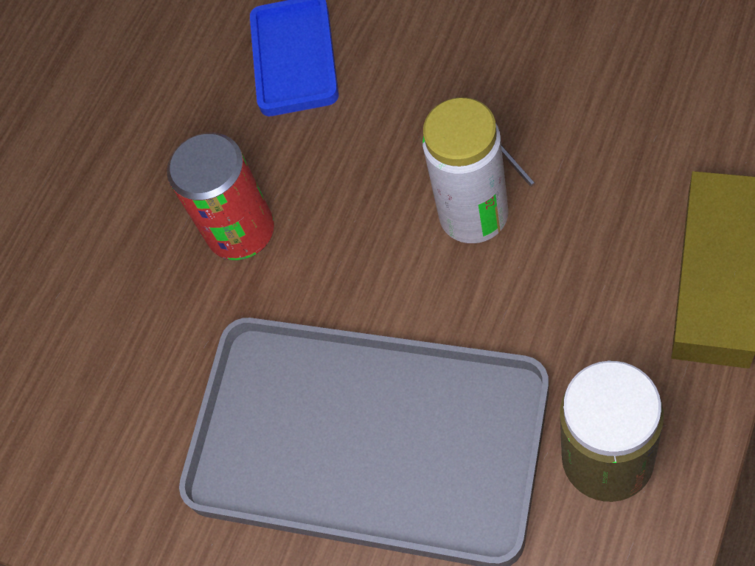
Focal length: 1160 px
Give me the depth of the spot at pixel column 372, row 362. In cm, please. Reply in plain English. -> Approximately 100.0 cm.
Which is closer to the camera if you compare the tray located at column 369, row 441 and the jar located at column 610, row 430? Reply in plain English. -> The jar, it seems.
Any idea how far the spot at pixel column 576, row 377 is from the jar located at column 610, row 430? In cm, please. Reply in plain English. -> Looks like 4.6 cm.
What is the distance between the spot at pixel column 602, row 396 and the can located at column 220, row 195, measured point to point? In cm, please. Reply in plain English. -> approx 35.8 cm
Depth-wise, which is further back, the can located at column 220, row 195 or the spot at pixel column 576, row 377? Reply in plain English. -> The can located at column 220, row 195 is farther.
